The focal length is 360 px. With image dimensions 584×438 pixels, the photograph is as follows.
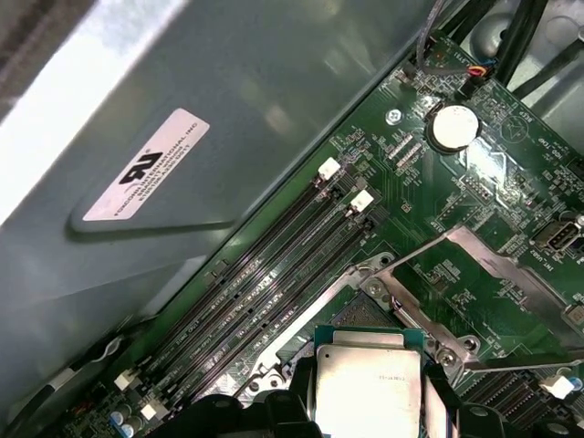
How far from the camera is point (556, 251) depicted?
164 millimetres

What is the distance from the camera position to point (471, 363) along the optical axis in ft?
0.535

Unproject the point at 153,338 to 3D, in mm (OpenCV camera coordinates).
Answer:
(-75, 62, 197)

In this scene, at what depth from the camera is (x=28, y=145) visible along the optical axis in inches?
1.41

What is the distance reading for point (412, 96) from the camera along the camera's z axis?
171 millimetres

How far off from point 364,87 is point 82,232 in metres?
0.139

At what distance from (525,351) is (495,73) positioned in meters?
0.134

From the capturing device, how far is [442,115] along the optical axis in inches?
6.49

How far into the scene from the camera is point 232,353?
0.189 meters

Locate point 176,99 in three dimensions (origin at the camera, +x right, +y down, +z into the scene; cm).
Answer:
(-2.0, -2.2, 6.3)

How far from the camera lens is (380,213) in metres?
0.158

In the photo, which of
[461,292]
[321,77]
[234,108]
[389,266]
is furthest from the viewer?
[461,292]

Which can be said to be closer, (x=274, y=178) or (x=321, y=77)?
(x=321, y=77)

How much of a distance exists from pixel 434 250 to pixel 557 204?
0.058 metres

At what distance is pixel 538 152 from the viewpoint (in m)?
0.164

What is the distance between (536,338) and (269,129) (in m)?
0.156

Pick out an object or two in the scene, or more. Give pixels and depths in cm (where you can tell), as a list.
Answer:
- cpu cover [506, 263]
- chip [370, 391]: 14.2 cm
- label [145, 169]: 7.3 cm
- coin battery [453, 126]: 16.4 cm
